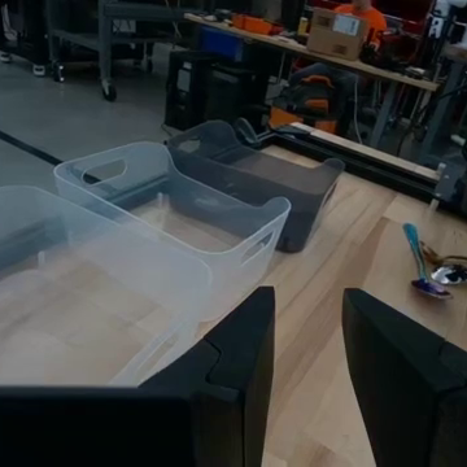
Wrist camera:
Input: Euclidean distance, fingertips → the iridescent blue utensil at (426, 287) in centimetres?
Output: 38.9
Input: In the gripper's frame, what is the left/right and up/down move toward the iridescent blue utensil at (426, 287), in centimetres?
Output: right 15.5, down 15.5
